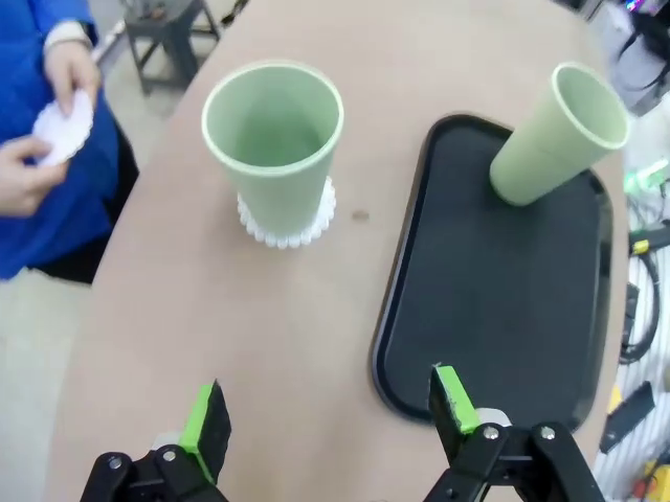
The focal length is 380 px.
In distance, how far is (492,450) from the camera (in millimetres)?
86

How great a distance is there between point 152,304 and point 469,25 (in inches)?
22.42

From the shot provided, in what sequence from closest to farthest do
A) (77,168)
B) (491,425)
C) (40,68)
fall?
1. (491,425)
2. (40,68)
3. (77,168)

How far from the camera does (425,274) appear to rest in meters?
0.36

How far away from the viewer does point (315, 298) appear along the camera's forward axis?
0.35 metres

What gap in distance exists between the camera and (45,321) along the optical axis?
3.687 ft

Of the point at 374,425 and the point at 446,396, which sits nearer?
the point at 446,396

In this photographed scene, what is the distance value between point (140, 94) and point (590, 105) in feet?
5.55

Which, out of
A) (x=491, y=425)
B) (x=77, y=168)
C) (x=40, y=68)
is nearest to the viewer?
(x=491, y=425)

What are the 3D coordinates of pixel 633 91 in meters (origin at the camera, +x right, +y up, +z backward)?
(1.593, 0.873, -1.379)

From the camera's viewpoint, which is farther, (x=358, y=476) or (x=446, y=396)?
(x=358, y=476)

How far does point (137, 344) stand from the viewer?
320mm

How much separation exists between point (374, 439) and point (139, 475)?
0.900ft

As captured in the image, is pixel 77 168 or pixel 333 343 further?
pixel 77 168

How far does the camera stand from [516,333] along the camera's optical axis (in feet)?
1.15

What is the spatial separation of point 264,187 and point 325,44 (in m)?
0.31

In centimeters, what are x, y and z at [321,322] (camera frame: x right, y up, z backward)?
(-0.7, -5.9, -34.2)

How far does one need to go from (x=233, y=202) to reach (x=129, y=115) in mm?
1410

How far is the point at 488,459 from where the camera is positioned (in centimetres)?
8.2

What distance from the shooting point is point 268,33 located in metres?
0.43

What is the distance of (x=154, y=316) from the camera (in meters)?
0.33

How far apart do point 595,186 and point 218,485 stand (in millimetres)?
553

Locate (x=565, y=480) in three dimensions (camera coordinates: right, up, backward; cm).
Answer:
(5.9, -5.5, -7.0)
